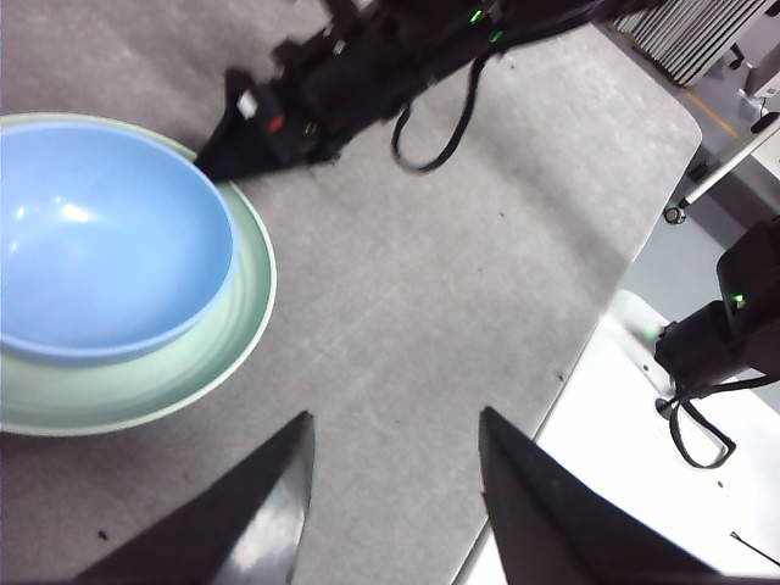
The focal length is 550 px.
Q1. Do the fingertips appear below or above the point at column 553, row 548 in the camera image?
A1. above

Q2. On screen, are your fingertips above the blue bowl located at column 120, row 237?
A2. no

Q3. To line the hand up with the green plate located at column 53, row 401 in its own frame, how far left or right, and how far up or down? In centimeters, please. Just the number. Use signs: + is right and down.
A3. -15.3, 6.0

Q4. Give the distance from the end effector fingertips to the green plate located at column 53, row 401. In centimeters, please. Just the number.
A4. 19.7

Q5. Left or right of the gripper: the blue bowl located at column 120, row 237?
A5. left

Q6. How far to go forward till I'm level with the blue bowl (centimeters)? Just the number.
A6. 19.1

